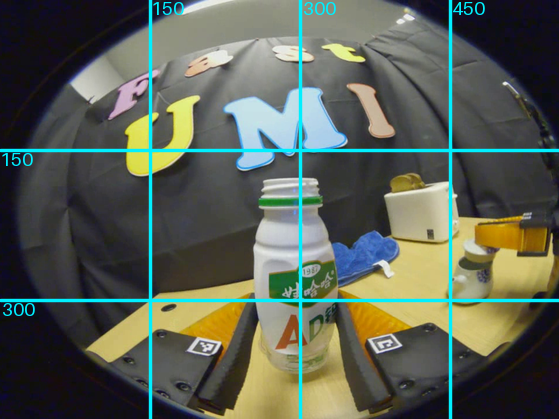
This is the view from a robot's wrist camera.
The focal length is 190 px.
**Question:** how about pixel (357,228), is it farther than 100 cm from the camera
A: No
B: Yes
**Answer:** A

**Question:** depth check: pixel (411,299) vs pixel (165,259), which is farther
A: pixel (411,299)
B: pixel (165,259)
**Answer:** B

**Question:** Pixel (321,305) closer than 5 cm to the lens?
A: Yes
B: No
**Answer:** B

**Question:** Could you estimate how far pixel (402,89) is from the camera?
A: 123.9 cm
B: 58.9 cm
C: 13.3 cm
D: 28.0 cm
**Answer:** B

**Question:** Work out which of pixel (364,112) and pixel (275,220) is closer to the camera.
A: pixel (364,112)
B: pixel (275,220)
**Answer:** B

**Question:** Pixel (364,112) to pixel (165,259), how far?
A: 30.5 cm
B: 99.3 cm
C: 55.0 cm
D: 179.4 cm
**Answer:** B

